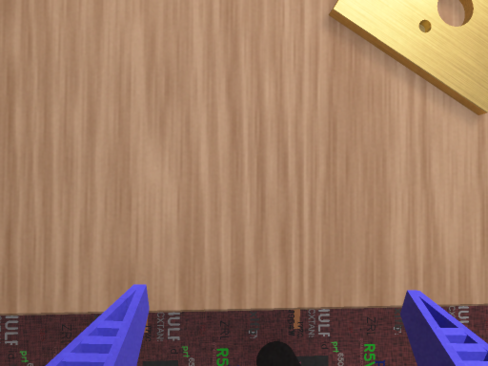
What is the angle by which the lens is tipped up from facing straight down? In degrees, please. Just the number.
6
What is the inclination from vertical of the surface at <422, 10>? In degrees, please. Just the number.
90
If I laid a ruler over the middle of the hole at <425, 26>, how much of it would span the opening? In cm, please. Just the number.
1
